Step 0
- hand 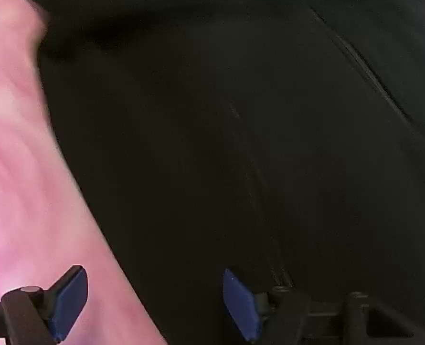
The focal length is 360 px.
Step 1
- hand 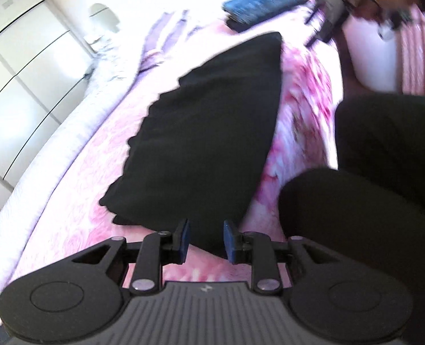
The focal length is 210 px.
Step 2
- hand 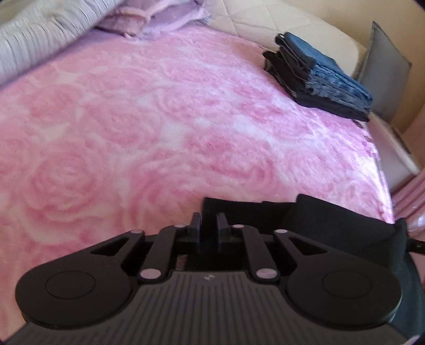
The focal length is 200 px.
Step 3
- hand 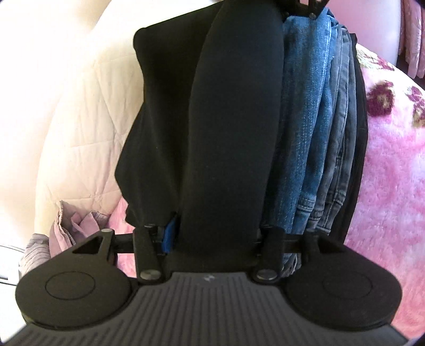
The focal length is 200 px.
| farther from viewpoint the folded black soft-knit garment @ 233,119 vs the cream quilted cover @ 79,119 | cream quilted cover |
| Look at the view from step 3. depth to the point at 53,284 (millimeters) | 45 |
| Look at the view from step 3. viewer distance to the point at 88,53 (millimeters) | 293 |
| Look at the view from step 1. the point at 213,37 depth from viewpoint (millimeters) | 811 |
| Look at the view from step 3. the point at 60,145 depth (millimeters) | 376 |
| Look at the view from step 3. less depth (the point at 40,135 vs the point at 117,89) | point at 117,89 |
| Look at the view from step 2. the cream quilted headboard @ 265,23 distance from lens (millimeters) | 606 |
